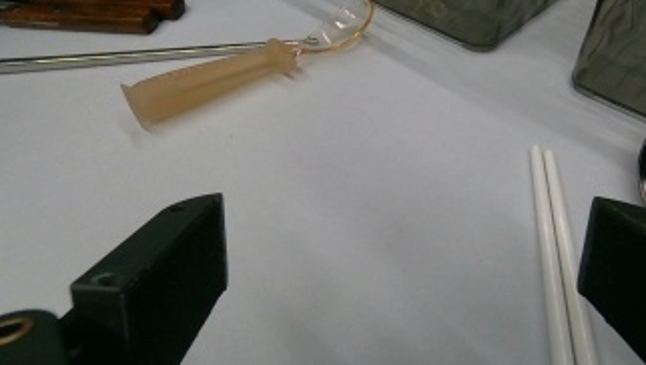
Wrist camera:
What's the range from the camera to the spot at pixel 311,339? 134 millimeters
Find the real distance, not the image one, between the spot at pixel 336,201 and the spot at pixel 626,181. 110 millimeters
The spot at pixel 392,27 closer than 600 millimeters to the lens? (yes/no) yes
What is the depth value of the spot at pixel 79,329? 60 millimeters
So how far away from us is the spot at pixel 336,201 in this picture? 167 millimeters
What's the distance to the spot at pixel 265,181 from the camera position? 178 millimeters
